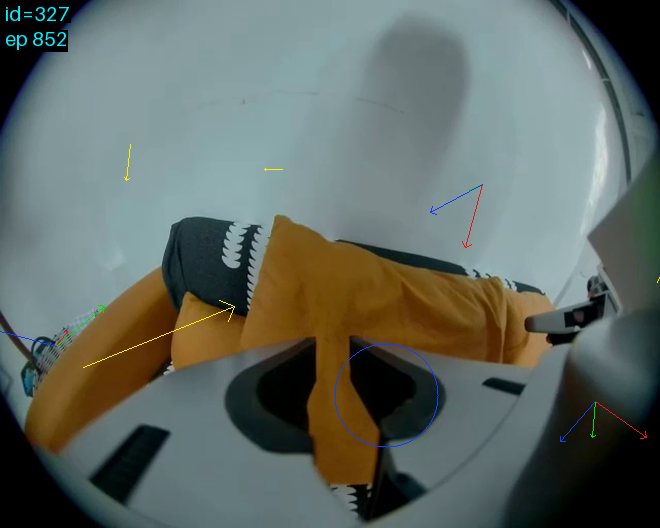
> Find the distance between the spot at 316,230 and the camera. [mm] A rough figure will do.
I'd estimate 309 mm.
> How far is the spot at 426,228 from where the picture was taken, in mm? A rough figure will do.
That's 295 mm.
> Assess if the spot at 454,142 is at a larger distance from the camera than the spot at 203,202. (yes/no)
No.
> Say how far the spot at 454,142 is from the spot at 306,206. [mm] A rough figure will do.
About 326 mm apart.
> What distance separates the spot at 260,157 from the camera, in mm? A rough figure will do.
About 246 mm.
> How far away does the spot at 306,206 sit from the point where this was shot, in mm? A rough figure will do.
I'd estimate 287 mm.
